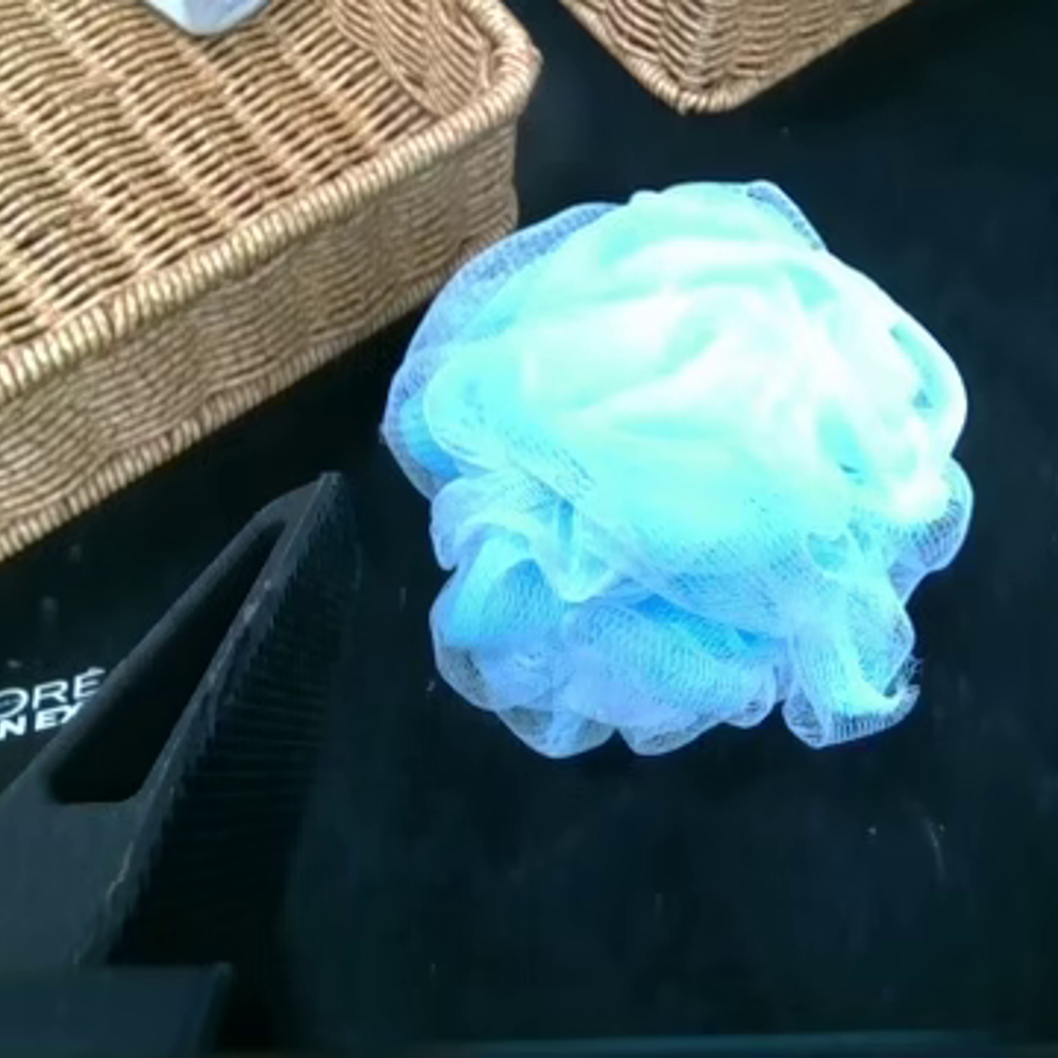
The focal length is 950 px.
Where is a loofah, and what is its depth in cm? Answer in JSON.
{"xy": [692, 468], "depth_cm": 19.1}
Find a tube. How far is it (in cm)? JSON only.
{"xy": [16, 721], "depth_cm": 23.6}
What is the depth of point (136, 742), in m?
0.081
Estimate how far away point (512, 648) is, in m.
0.214
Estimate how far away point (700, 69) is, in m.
0.336
